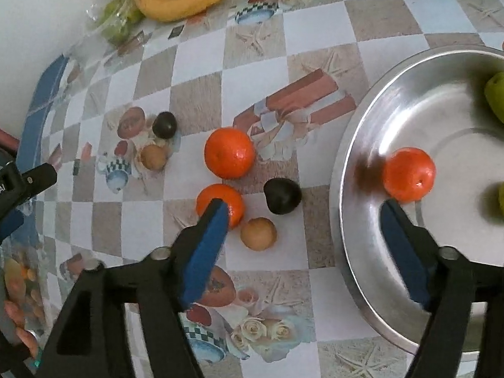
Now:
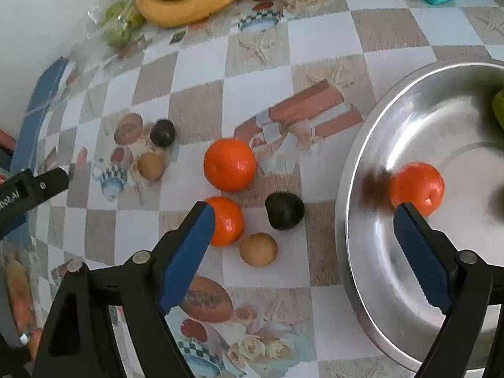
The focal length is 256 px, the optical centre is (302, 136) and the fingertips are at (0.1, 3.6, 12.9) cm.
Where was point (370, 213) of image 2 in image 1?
[364, 197]
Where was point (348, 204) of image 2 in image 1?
[341, 192]
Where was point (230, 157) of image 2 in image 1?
[230, 146]
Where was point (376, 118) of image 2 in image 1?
[367, 106]
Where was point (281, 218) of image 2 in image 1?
[279, 203]
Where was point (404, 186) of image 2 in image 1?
[395, 171]
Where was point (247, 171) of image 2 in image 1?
[246, 158]
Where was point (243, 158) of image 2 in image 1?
[242, 147]
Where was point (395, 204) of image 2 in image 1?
[387, 189]
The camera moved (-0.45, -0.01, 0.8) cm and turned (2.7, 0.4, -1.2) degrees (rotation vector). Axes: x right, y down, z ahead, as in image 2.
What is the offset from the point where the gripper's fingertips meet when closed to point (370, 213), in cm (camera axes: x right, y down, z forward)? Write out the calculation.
Match in image 1: (364, 197)
Lens distortion: small
Without the rotation = (364, 197) rotated by (-2.7, -0.4, 1.2) degrees = (361, 211)
Parallax in x = 361 - 370 = -9 px, too small to triangulate
Estimated depth: about 16.0 cm
Right of the camera: about 4.5 cm
Down from the camera: about 5.1 cm
Offset = (right, down, depth) - fingertips = (4.5, 5.1, 16.0) - (0.1, 3.6, 12.9) = (4.4, 1.5, 3.1) cm
Between the fingers? no
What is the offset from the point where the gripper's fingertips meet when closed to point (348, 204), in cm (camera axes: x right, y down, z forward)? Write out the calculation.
Match in image 1: (341, 192)
Lens distortion: small
Without the rotation = (341, 192) rotated by (-2.7, -0.4, 1.2) degrees = (338, 206)
Parallax in x = 338 - 348 = -10 px
Pixels from centre = 338 - 302 = 36 px
Depth = (focal length * move right - pixels from centre * move ahead) / parallax = (256 * (-0.45) - 36 * 0.8) / (-10) = (-115.2 - 28.8) / (-10) = -144 / (-10) = 14.4 cm
Right of the camera = (x - centre x) * depth / focal length = (348 - 302) * 14.4 / 256 = 2.6 cm
Down from the camera = (y - centre y) * depth / focal length = (204 - 136) * 14.4 / 256 = 3.8 cm
Offset = (right, down, depth) - fingertips = (2.6, 3.8, 14.4) - (0.1, 3.6, 12.9) = (2.5, 0.2, 1.5) cm
Between the fingers? maybe
